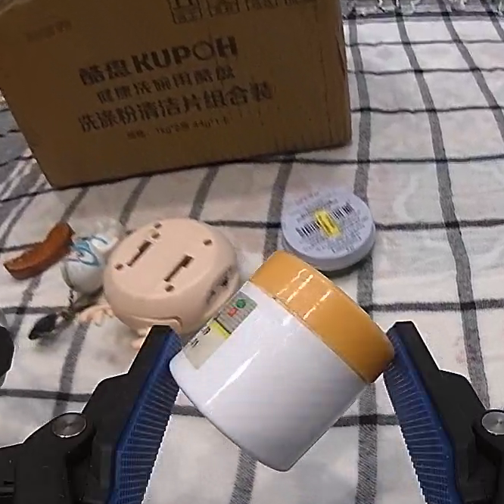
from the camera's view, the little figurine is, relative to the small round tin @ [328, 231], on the left.
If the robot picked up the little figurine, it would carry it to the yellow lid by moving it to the right in the frame.
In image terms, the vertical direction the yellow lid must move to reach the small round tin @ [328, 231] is up.
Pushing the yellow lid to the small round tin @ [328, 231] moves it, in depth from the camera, farther
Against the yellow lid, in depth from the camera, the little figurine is farther.
